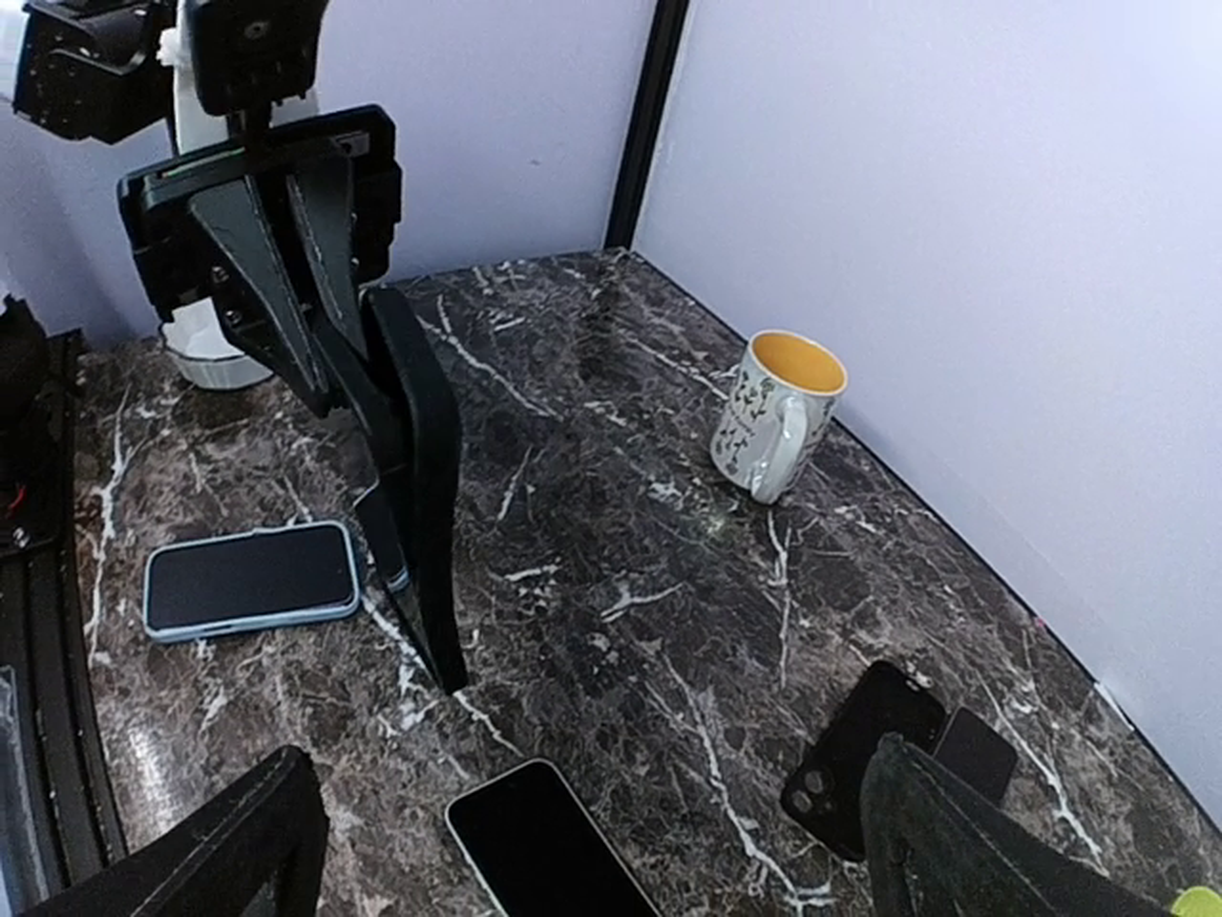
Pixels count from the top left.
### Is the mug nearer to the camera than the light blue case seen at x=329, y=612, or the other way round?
the light blue case

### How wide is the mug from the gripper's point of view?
8.1 cm

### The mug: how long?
13.8 cm

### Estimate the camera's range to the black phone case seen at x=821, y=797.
36.1 cm

